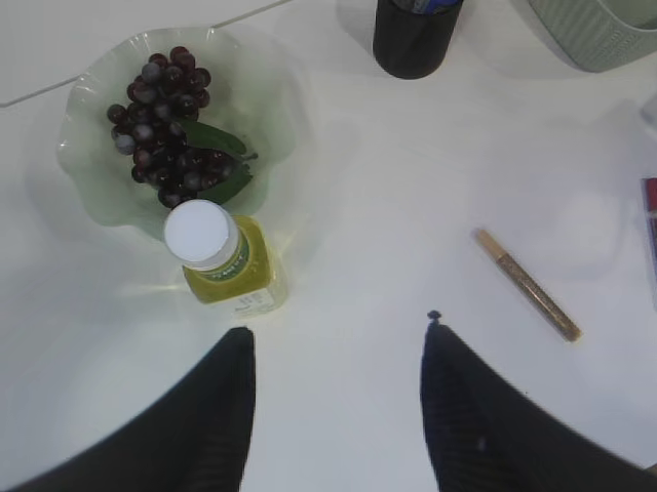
**Question:** How should the TCP move, along its own three axes, to reach the pen holder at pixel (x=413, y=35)? A rough figure will do.
**Answer:** Right: 0.07 metres, then up: 0.07 metres, then forward: 0.41 metres.

